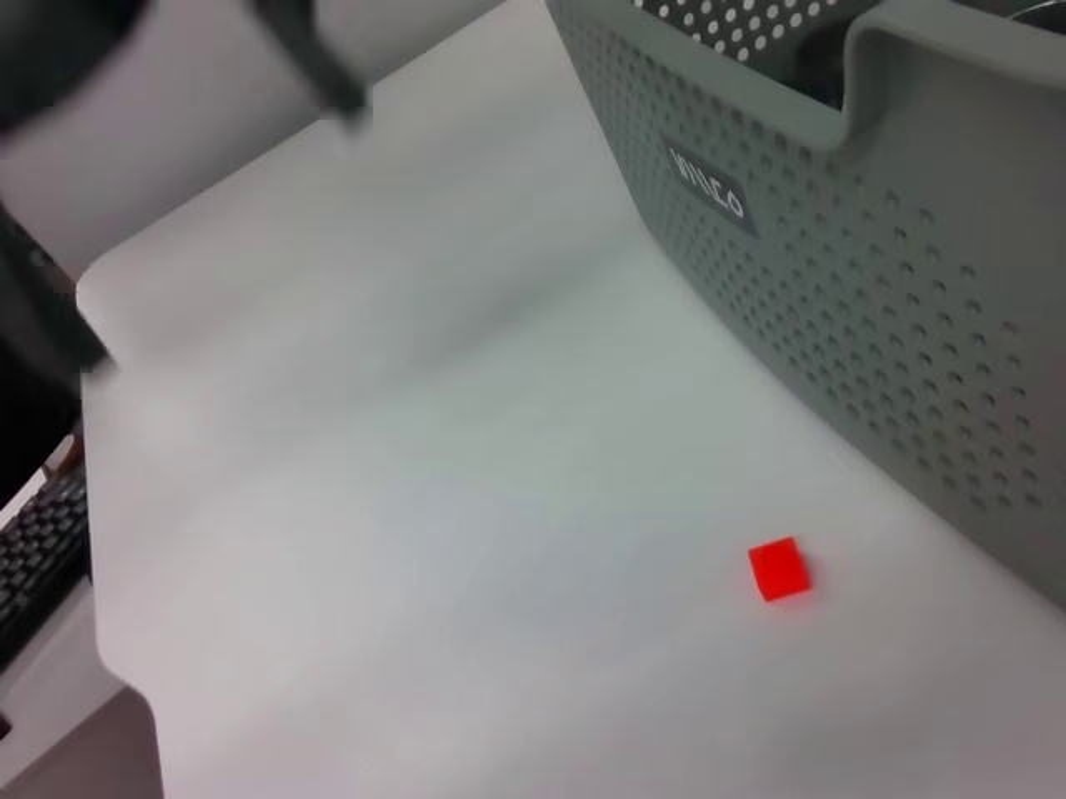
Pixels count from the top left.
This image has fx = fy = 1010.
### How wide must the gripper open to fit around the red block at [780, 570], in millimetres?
The red block at [780, 570]: about 18 millimetres.

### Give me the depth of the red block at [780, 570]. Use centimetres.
It's roughly 32.5 centimetres from the lens.

